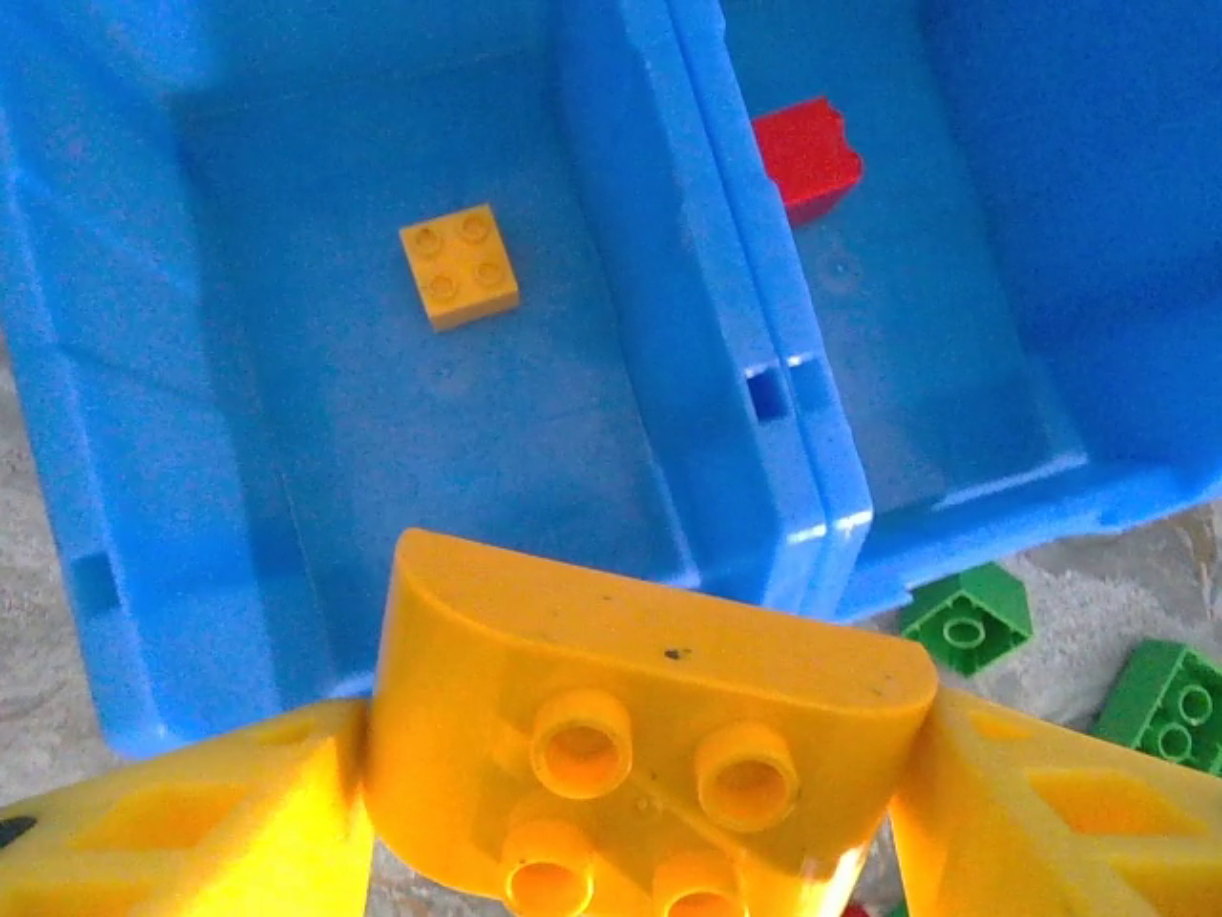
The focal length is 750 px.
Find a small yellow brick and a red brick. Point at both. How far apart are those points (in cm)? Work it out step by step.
Small yellow brick: pixel (461, 266), depth ~ 25.0 cm
Red brick: pixel (806, 157), depth ~ 25.2 cm
Gap in the image plane ~ 12.2 cm
Depth gap = 25.2 - 25.0 = 0.2 cm
Straight-line distance = sqrt(gap in the image plane**2 + depth gap**2) = sqrt(12.2**2 + 0.2**2) = 12.2 cm
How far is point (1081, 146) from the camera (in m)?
0.241
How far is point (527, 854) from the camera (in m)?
0.075
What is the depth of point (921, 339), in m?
0.286
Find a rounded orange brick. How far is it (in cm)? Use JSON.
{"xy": [650, 707], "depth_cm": 7.5}
